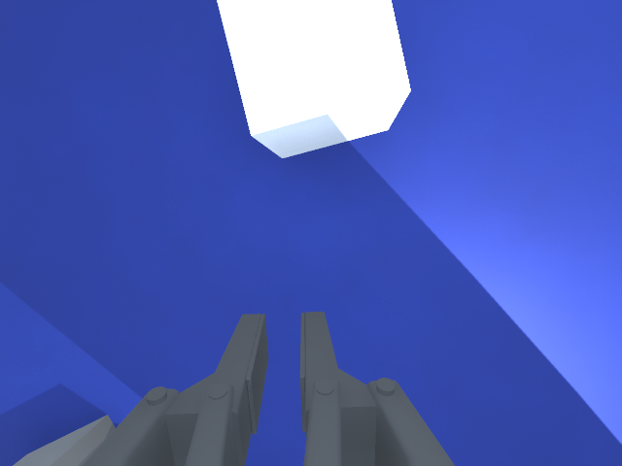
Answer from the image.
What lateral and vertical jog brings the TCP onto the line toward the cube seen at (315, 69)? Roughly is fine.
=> The gripper is lined up with the cube seen at (315, 69) once it moves 1cm to the right and 9cm up.
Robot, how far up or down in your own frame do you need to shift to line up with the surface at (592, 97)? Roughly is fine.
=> Viewed through the wrist-mounted camera, the surface at (592, 97) is displaced vertically from the gripper's boresight by 9cm up.
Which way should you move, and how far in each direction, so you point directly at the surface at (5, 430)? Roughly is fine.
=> The sideways and vertical offset from the gripper's axis to the surface at (5, 430) is 15cm to the left and 8cm down.
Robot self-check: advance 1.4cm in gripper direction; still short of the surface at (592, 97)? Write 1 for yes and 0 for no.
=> 1
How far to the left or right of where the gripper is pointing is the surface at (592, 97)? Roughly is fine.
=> Compared with the fingertips, the surface at (592, 97) sits off to the side by 12cm to the right.
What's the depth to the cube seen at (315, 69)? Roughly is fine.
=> The distance from the camera to the cube seen at (315, 69) is 9cm.
